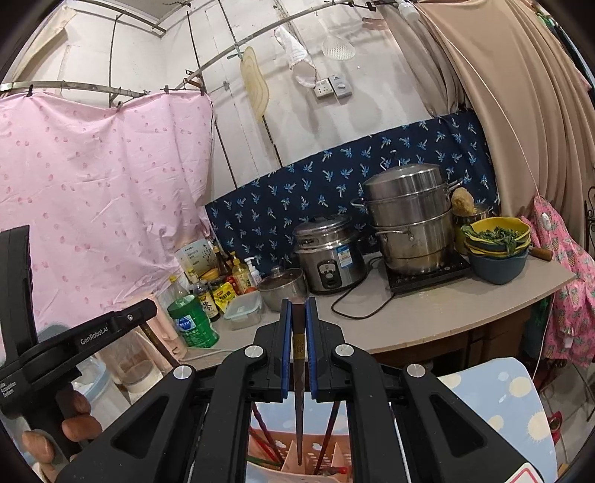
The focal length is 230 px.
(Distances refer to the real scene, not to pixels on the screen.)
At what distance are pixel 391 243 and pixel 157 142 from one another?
107.2 centimetres

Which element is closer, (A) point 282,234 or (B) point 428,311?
(B) point 428,311

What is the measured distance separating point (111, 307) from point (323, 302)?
2.496 ft

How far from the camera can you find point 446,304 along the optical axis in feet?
1.728

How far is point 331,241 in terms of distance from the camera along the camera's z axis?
784mm

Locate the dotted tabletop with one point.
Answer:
[498,394]

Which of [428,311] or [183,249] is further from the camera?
[183,249]

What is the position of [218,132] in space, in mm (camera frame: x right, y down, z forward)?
(-459, -664, 1131)

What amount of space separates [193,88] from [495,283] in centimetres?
161.4

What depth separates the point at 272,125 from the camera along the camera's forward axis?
41.55 inches

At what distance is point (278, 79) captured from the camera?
966mm

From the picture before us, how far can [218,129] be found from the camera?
112.3 centimetres

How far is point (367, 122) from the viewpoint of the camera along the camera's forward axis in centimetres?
94.5

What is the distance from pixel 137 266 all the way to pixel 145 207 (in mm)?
279

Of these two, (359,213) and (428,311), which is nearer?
(428,311)

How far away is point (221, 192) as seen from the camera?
4.040 ft

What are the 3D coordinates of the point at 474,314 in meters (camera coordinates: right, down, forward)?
(0.438, 0.161, 0.436)

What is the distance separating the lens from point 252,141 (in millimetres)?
1105
